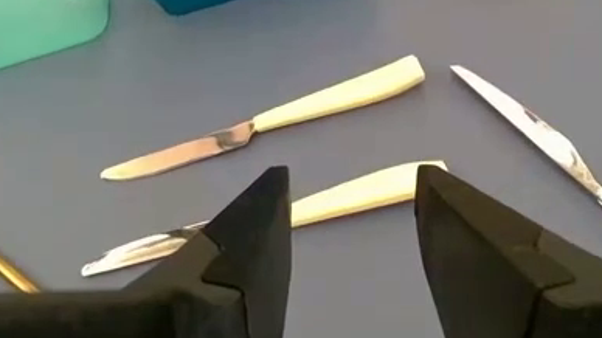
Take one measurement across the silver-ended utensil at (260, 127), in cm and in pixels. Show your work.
Real size ≈ 20.2 cm
Edges: (123, 179), (421, 68)
Size in the image = √((421 − 123)² + (179 − 68)²) = 318 px
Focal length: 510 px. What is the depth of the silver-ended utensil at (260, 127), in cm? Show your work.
Distance from the camera = focal length × real size ÷ size in the image = 510 × 20.2 ÷ 318 = 32.4 cm
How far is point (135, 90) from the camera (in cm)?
37.1
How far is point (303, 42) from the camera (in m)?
0.362
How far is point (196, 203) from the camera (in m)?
0.305
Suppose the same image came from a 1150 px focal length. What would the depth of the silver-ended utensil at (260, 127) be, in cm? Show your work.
Distance from the camera = focal length × real size ÷ size in the image = 1150 × 20.2 ÷ 318 = 73.1 cm
